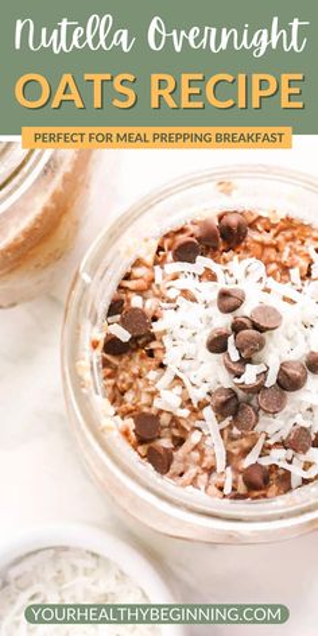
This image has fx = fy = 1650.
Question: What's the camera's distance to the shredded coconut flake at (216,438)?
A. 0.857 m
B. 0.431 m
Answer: B.

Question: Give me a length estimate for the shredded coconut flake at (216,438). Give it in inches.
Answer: 0.7 in.

